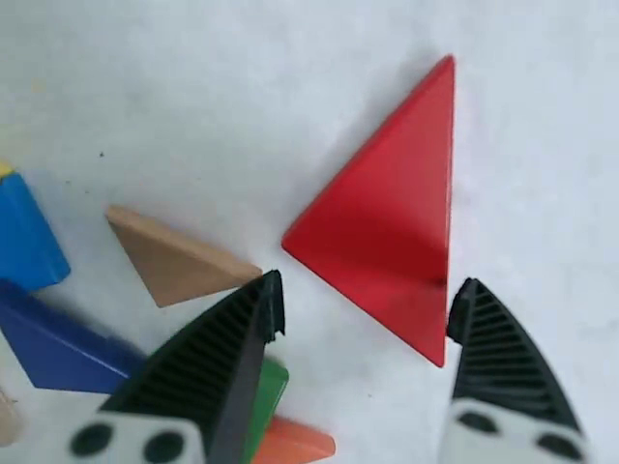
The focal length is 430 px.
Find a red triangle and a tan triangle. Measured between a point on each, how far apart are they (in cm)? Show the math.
Red triangle: at (387, 222), depth ≈ 12.7 cm
Tan triangle: at (179, 262), depth ≈ 13.4 cm
Offset in the image plane ≈ 6.4 cm
Depth offset = 13.4 − 12.7 = 0.7 cm
Distance = √(offset in the image plane² + depth offset²) = √(6.4² + 0.7²) = 6.4 cm
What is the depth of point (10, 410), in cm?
16.2
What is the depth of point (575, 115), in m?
0.12
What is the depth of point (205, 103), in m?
0.12
